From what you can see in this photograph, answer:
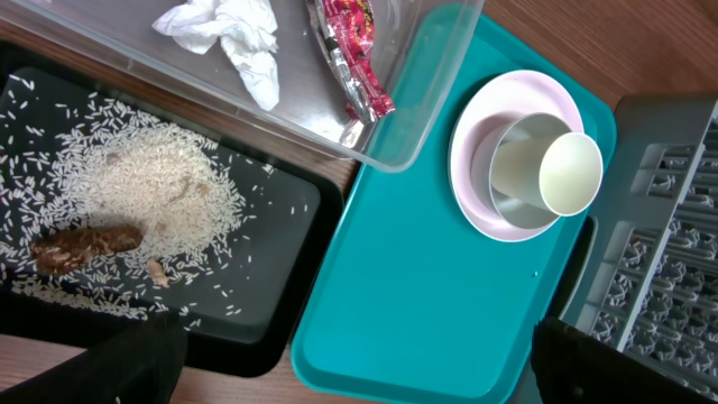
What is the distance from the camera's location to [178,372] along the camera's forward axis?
0.095 m

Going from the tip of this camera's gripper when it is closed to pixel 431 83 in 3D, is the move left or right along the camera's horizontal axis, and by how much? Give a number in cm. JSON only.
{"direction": "right", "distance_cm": 5.4}

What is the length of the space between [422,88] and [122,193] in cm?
25.3

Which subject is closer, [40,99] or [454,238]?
[40,99]

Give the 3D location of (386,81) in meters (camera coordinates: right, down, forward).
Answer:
(0.025, -0.116, 0.347)

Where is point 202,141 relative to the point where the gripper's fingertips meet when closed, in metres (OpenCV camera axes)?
(-0.131, -0.085, 0.208)

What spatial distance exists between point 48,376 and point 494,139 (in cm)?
37.4

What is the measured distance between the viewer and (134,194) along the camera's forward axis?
0.954ft

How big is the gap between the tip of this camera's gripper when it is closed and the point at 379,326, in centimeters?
31.4

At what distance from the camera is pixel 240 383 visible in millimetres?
350

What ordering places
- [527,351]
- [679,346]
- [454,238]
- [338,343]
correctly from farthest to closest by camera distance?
1. [679,346]
2. [527,351]
3. [454,238]
4. [338,343]

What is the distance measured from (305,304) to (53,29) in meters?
0.290

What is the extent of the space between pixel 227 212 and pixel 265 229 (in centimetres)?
3.7

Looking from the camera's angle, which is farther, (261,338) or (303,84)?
(261,338)

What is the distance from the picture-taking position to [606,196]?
447 mm

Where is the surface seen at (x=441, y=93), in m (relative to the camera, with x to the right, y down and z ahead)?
(0.058, -0.078, 0.260)

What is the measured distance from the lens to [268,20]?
27.0cm

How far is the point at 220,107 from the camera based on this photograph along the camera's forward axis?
0.305 meters

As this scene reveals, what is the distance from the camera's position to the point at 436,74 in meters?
0.265

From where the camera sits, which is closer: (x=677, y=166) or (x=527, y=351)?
(x=677, y=166)

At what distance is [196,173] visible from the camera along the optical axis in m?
0.305

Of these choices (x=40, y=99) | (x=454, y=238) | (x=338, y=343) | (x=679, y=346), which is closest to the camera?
(x=40, y=99)

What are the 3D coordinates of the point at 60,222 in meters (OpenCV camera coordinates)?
(-0.231, 0.015, 0.277)

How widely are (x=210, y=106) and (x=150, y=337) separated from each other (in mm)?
261

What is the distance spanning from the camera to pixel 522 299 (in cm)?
45.9

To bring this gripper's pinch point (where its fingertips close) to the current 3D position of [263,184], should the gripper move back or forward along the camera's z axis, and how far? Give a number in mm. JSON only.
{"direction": "forward", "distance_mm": 232}

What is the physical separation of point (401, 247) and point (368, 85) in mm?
171
